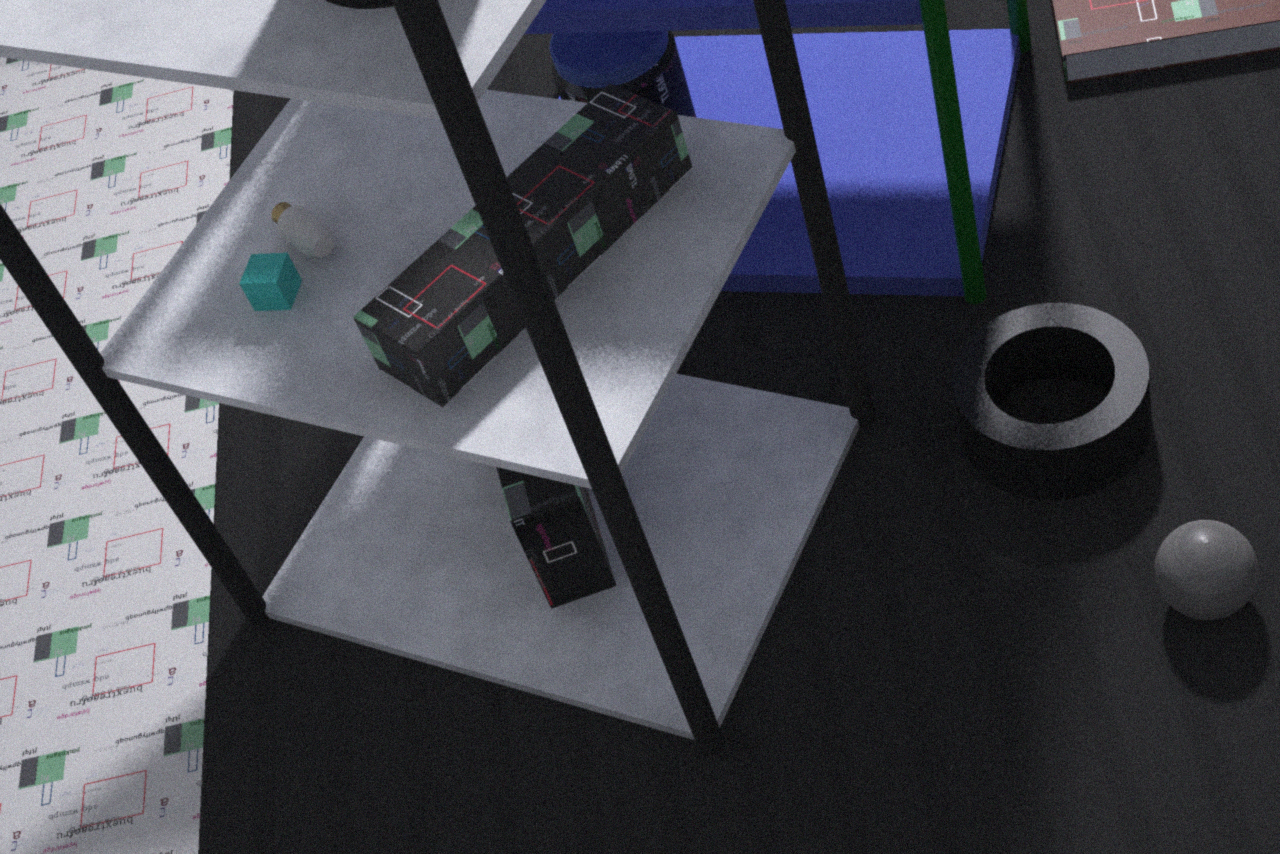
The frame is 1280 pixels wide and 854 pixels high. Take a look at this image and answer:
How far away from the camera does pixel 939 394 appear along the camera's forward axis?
1218mm

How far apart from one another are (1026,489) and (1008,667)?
11.8 cm

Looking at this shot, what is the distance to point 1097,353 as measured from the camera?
3.821 feet

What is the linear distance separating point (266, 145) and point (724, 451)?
0.336 metres

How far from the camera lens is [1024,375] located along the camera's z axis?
1.200 m

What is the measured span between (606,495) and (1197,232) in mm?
534

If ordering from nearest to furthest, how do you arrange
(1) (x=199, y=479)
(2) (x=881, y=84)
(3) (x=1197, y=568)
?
(3) (x=1197, y=568) → (2) (x=881, y=84) → (1) (x=199, y=479)

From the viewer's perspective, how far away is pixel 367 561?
1229 mm

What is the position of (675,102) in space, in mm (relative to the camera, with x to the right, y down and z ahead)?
(24, -215, 1288)

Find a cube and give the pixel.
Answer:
(270, 281)

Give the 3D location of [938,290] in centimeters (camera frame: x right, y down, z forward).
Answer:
(19.5, -8.9, 126.7)

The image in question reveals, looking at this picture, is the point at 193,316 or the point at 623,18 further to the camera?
the point at 623,18

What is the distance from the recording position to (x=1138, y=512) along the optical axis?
1127mm

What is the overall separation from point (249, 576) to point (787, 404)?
0.364 meters

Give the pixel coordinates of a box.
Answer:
(565, 228)

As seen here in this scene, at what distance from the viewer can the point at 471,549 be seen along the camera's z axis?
3.989 feet

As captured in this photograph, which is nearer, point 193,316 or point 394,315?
point 394,315

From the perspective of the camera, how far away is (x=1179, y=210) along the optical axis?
126.9 cm

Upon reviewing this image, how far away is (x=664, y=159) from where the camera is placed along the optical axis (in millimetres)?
1018
